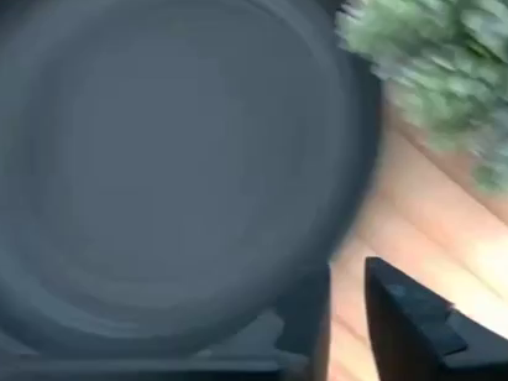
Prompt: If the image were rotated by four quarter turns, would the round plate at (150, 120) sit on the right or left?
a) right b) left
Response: b

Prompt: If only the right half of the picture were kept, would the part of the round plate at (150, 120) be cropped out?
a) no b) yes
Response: b

